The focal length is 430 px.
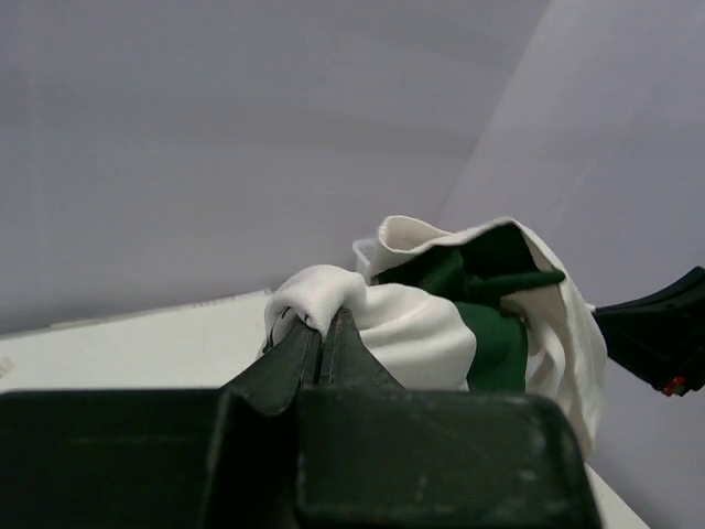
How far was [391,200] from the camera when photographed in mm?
943

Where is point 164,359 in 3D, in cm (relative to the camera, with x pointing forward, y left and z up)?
(67.8, 28.3, -14.3)

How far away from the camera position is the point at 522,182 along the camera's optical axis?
90.4 centimetres

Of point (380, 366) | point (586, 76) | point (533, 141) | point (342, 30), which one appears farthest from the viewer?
point (533, 141)

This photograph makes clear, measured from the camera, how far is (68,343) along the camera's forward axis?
25.42 inches

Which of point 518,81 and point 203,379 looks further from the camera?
point 518,81

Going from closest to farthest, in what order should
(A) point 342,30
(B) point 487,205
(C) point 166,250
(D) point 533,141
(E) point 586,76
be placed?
(A) point 342,30 → (C) point 166,250 → (E) point 586,76 → (D) point 533,141 → (B) point 487,205

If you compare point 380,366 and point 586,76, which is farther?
point 586,76

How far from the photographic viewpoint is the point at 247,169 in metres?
0.696

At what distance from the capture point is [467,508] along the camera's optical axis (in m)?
0.029

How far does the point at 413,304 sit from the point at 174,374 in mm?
582

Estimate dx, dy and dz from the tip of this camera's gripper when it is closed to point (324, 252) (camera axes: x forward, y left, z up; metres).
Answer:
(0.779, 0.037, 0.050)

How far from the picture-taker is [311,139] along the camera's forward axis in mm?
727

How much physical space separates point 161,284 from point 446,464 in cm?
78.7

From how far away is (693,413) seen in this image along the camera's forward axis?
704 millimetres

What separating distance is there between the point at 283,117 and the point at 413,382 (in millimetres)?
589

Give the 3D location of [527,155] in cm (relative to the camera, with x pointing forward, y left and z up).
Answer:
(89.1, -37.9, 23.3)

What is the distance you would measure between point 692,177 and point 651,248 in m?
0.125

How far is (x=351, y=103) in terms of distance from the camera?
0.725m

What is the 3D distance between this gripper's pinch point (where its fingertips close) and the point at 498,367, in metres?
0.127

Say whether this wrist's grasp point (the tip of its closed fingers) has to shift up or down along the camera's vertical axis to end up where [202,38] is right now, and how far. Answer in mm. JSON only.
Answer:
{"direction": "up", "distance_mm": 307}

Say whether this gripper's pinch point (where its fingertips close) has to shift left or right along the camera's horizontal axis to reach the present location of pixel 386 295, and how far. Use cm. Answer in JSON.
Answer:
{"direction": "right", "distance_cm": 2.2}

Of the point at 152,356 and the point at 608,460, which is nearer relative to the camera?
the point at 152,356

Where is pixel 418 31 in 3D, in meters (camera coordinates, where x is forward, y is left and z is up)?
(0.706, -0.122, 0.390)

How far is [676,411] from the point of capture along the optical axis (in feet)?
2.368

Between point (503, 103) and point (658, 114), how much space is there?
29.6 cm

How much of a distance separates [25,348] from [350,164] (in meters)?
0.597
